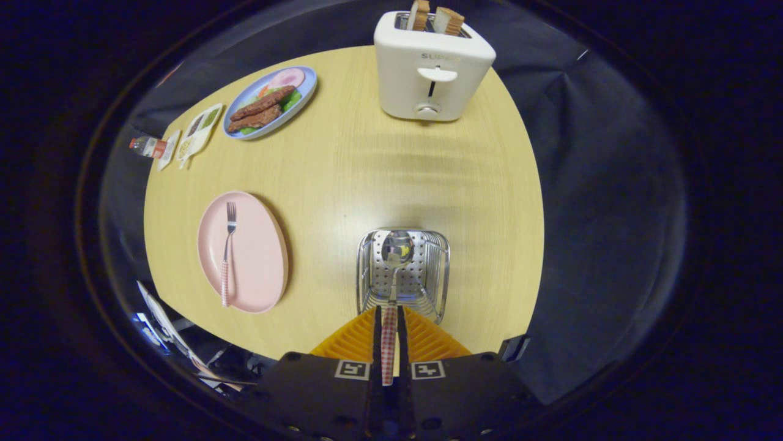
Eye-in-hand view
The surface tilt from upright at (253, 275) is 89°.
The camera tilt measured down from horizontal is 85°.
